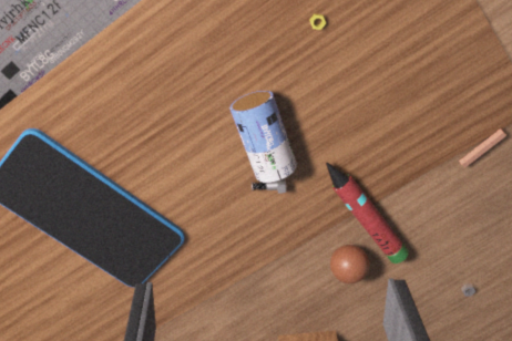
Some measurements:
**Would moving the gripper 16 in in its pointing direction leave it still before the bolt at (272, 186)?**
No.

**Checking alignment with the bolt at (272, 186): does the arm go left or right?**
Right, as far as I can tell.

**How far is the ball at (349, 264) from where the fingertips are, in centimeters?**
The fingertips are 35.0 cm from the ball at (349, 264).

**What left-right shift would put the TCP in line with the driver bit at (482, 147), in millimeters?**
Just about 184 mm to the right.

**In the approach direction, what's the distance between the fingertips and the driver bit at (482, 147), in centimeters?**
Something like 29.4 cm.

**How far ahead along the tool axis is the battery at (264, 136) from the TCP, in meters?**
0.273 m in the pointing direction.

